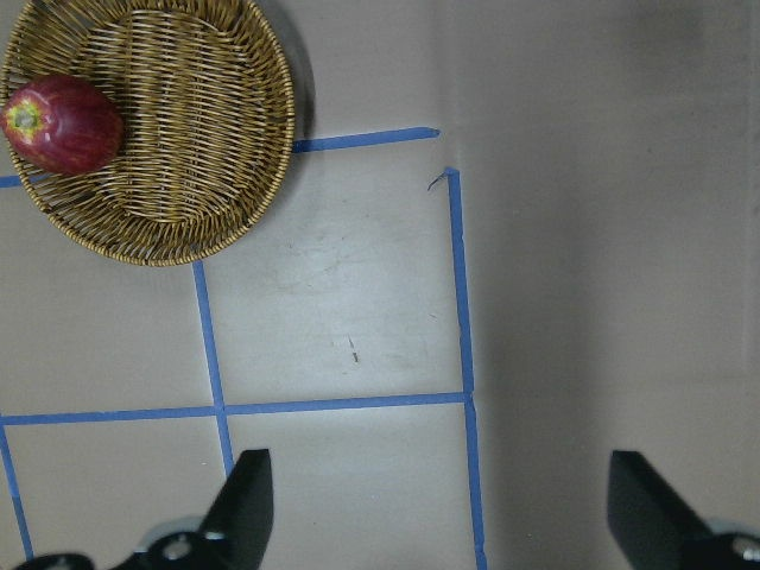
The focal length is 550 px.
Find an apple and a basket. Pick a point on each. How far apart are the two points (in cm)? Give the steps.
Apple: pixel (62, 125), depth ~ 40.9 cm
Basket: pixel (194, 71), depth ~ 46.0 cm
Offset across the image ~ 10.0 cm
Depth offset = 46.0 - 40.9 = 5.1 cm
Total distance = sqrt(offset across the image**2 + depth offset**2) = sqrt(10.0**2 + 5.1**2) = 11.2 cm
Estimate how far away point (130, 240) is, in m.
0.473
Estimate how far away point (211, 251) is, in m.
0.450
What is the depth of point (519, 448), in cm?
49.9
